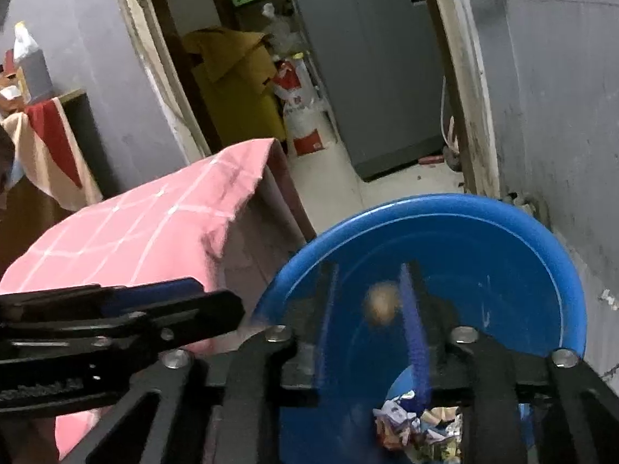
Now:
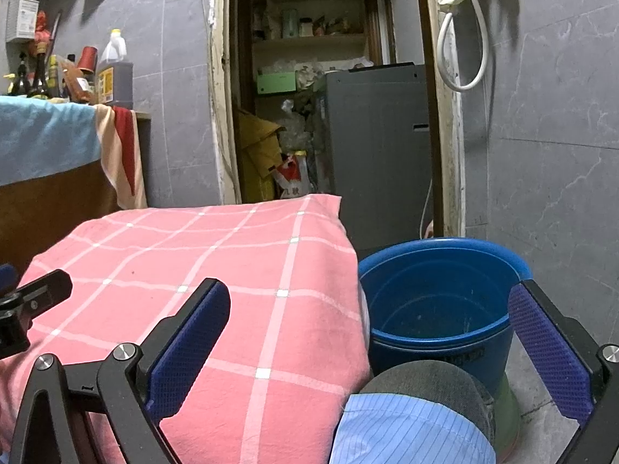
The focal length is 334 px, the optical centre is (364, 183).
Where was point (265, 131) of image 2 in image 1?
[249, 44]
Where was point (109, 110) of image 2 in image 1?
[20, 117]
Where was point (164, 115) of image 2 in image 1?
[97, 83]
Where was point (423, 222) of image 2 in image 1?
[444, 114]
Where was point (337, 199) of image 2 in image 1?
[266, 144]
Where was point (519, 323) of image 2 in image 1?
on the gripper
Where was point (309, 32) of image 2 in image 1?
out of view
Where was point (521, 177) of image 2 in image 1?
[559, 55]
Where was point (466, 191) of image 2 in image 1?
[487, 76]
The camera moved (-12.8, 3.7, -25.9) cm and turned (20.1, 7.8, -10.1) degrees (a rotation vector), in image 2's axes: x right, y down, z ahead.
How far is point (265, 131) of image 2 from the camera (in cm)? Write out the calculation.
Same point in image 1: (249, 44)
Lens distortion: too large to triangulate
Depth by eye ≈ 180.5 cm
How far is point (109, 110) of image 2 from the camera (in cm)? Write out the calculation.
Same point in image 1: (20, 117)
Lens distortion: too large to triangulate
Depth by eye ≈ 58.7 cm
